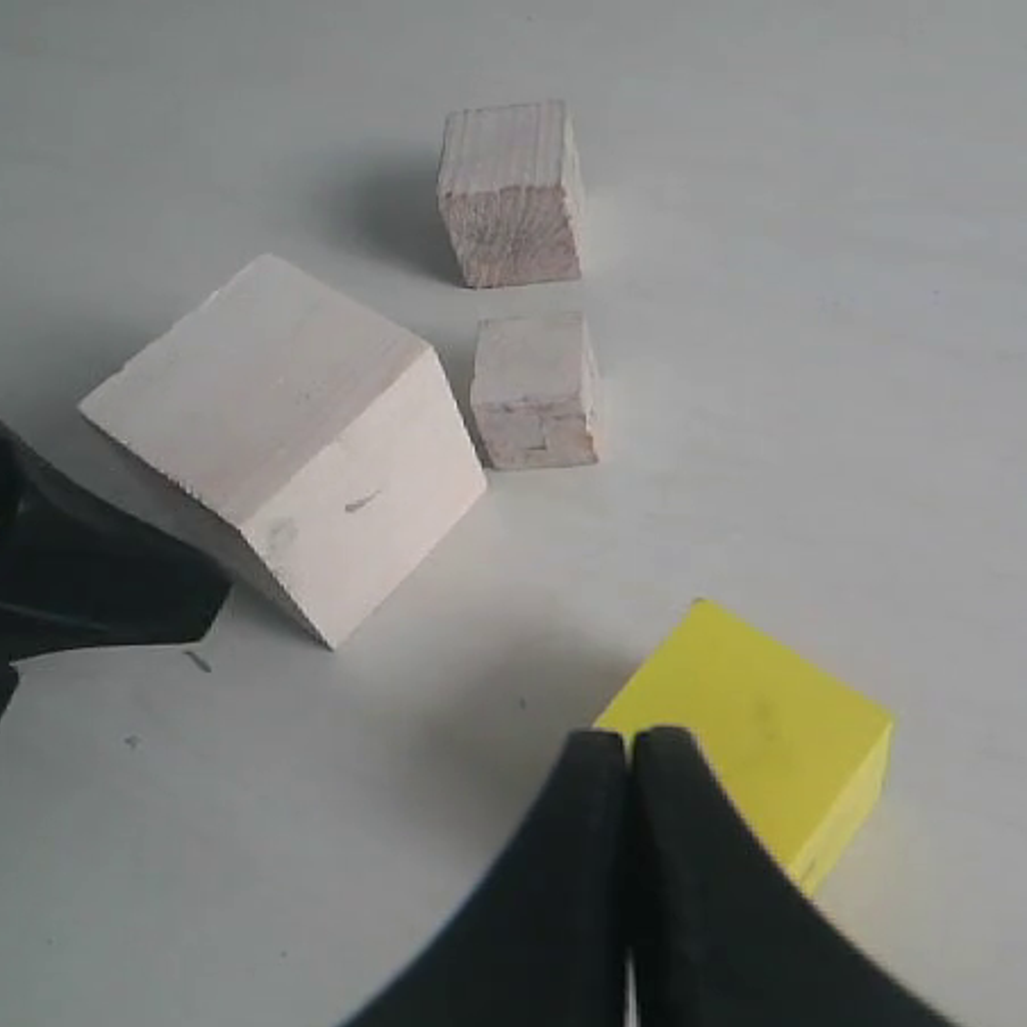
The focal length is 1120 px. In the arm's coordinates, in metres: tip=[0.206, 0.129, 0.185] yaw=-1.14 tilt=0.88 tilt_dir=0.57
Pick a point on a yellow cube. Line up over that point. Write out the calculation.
Yellow cube: pixel (796, 748)
Spot straight below the gripper: (722, 1009)
Gap right in the image ≈ 0.023 m
Gap up in the image ≈ 0.053 m
Image right, in the arm's axes = (cos(yaw), sin(yaw)) = (cos(-1.14), sin(-1.14)) = (0.418, -0.909)
Image up, in the arm's axes = (-sin(yaw), cos(yaw)) = (0.909, 0.418)
Move = gap right · image right + gap up · image up = 0.023 · (0.418, -0.909) + 0.053 · (0.909, 0.418) = (0.058, 0.001) m
Goal = tip + move = (0.206, 0.129) + (0.058, 0.001) = (0.264, 0.130) m
Length of the move = √(0.058² + 0.001²) = 0.058 m
Already lined up (within 0.02 m)? 0.058 ≥ 0.02, so no
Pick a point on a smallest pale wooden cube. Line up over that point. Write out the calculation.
Smallest pale wooden cube: pixel (535, 387)
Spot straight below the gripper: (722, 1009)
Gap right in the image ≈ -0.055 m
Gap up in the image ≈ 0.191 m
Image right, in the arm's axes = (cos(yaw), sin(yaw)) = (cos(-1.14), sin(-1.14)) = (0.418, -0.909)
Image up, in the arm's axes = (-sin(yaw), cos(yaw)) = (0.909, 0.418)
Move = gap right · image right + gap up · image up = -0.055 · (0.418, -0.909) + 0.191 · (0.909, 0.418) = (0.151, 0.130) m
Goal = tip + move = (0.206, 0.129) + (0.151, 0.130) = (0.357, 0.259) m
Length of the move = √(0.151² + 0.130²) = 0.199 m
Already lined up (within 0.02 m)? 0.199 ≥ 0.02, so no
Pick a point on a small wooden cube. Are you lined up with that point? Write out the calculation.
Small wooden cube: pixel (510, 191)
Spot straight below the gripper: (722, 1009)
Gap right in the image ≈ -0.068 m
Gap up in the image ≈ 0.277 m
Image right, in the arm's axes = (cos(yaw), sin(yaw)) = (cos(-1.14), sin(-1.14)) = (0.418, -0.909)
Image up, in the arm's axes = (-sin(yaw), cos(yaw)) = (0.909, 0.418)
Move = gap right · image right + gap up · image up = -0.068 · (0.418, -0.909) + 0.277 · (0.909, 0.418) = (0.223, 0.178) m
Goal = tip + move = (0.206, 0.129) + (0.223, 0.178) = (0.429, 0.307) m
Length of the move = √(0.223² + 0.178²) = 0.285 m
Lined up (within 0.02 m)? 0.285 ≥ 0.02, so no
